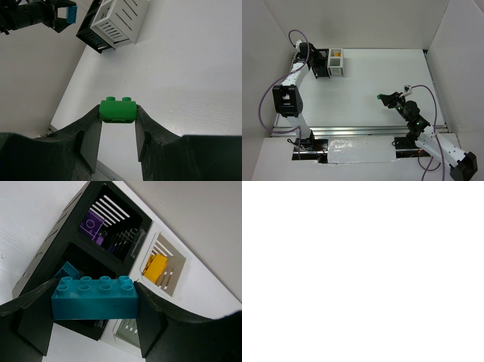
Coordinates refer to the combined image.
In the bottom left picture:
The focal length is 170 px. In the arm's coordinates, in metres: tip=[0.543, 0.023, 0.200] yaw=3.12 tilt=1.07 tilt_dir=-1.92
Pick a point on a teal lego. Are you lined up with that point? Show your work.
Teal lego: at (94, 300)
Where the gripper would land if lowered straight down: (95, 284)
Offset right in the image ≈ -0.013 m
Offset up in the image ≈ -0.011 m
Image right, in the arm's axes = (cos(yaw), sin(yaw)) = (cos(3.12), sin(3.12)) = (-1.000, 0.022)
Image up, in the arm's axes = (-sin(yaw), cos(yaw)) = (-0.022, -1.000)
Move = offset right · image right + offset up · image up = -0.013 · (-1.000, 0.022) + (-0.011) · (-0.022, -1.000) = (0.013, 0.011) m
Target = tip + move = (0.543, 0.023) + (0.013, 0.011) = (0.556, 0.034) m
Distance to move = √(0.013² + 0.011²) = 0.017 m
Lined up (within 0.02 m)? 0.017 < 0.02, so yes
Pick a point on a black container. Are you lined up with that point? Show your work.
Black container: at (50, 259)
Where the gripper would land if lowered straight down: (95, 284)
Offset right in the image ≈ -0.028 m
Offset up in the image ≈ 0.025 m
Image right, in the arm's axes = (cos(yaw), sin(yaw)) = (cos(3.12), sin(3.12)) = (-1.000, 0.022)
Image up, in the arm's axes = (-sin(yaw), cos(yaw)) = (-0.022, -1.000)
Move = offset right · image right + offset up · image up = -0.028 · (-1.000, 0.022) + 0.025 · (-0.022, -1.000) = (0.027, -0.026) m
Target = tip + move = (0.543, 0.023) + (0.027, -0.026) = (0.570, -0.003) m
Distance to move = √(0.027² + (-0.026)²) = 0.037 m
Lined up (within 0.02 m)? 0.037 ≥ 0.02, so no
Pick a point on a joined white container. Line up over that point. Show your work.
Joined white container: at (177, 272)
Where the gripper would land if lowered straight down: (95, 284)
Offset right in the image ≈ 0.185 m
Offset up in the image ≈ 0.018 m
Image right, in the arm's axes = (cos(yaw), sin(yaw)) = (cos(3.12), sin(3.12)) = (-1.000, 0.022)
Image up, in the arm's axes = (-sin(yaw), cos(yaw)) = (-0.022, -1.000)
Move = offset right · image right + offset up · image up = 0.185 · (-1.000, 0.022) + 0.018 · (-0.022, -1.000) = (-0.185, -0.014) m
Target = tip + move = (0.543, 0.023) + (-0.185, -0.014) = (0.358, 0.009) m
Distance to move = √((-0.185)² + (-0.014)²) = 0.186 m
Lined up to begin with (within 0.02 m)? 0.186 ≥ 0.02, so no
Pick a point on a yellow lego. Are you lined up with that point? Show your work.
Yellow lego: at (155, 267)
Where the gripper would land if lowered straight down: (95, 284)
Offset right in the image ≈ 0.157 m
Offset up in the image ≈ 0.027 m
Image right, in the arm's axes = (cos(yaw), sin(yaw)) = (cos(3.12), sin(3.12)) = (-1.000, 0.022)
Image up, in the arm's axes = (-sin(yaw), cos(yaw)) = (-0.022, -1.000)
Move = offset right · image right + offset up · image up = 0.157 · (-1.000, 0.022) + 0.027 · (-0.022, -1.000) = (-0.158, -0.024) m
Target = tip + move = (0.543, 0.023) + (-0.158, -0.024) = (0.385, -0.001) m
Distance to move = √((-0.158)² + (-0.024)²) = 0.160 m
Lined up (within 0.02 m)? 0.160 ≥ 0.02, so no
